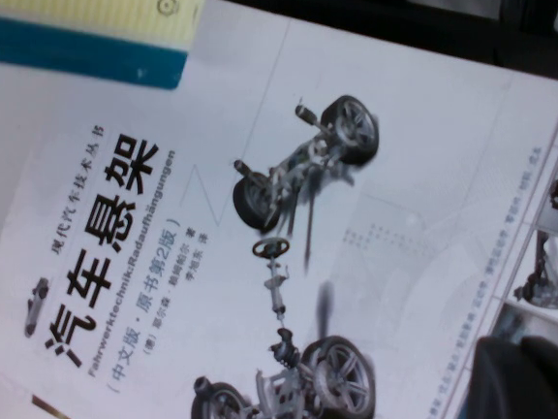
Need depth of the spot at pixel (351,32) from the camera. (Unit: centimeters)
22.2 cm.
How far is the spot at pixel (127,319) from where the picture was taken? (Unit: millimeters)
245 mm.
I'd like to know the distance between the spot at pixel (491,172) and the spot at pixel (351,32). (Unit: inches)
2.9 in.
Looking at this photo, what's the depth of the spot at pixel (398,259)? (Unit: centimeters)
20.6 cm.
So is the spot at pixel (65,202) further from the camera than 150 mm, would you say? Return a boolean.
True
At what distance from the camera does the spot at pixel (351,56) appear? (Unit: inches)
8.6 in.
